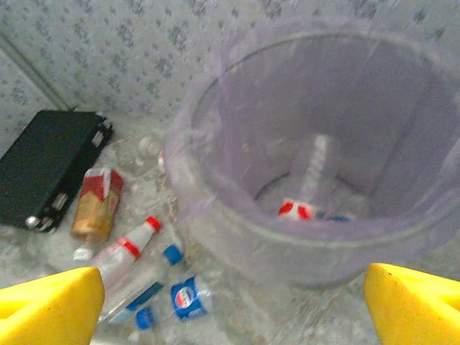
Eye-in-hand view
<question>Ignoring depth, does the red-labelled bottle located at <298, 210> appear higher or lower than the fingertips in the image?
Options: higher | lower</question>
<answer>higher</answer>
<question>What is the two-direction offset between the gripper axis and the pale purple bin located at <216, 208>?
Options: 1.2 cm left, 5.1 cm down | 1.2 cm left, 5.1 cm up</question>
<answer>1.2 cm left, 5.1 cm down</answer>
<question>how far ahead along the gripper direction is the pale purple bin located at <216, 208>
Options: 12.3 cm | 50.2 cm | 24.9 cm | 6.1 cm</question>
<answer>12.3 cm</answer>
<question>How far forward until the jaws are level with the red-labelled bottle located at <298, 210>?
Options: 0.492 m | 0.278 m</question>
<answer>0.278 m</answer>
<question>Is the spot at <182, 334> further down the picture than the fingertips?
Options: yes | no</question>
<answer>yes</answer>
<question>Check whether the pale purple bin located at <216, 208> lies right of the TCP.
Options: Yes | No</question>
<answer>No</answer>
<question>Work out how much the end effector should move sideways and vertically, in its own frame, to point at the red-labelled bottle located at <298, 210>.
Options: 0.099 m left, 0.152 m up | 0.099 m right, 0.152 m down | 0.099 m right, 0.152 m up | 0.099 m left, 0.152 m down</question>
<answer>0.099 m right, 0.152 m down</answer>
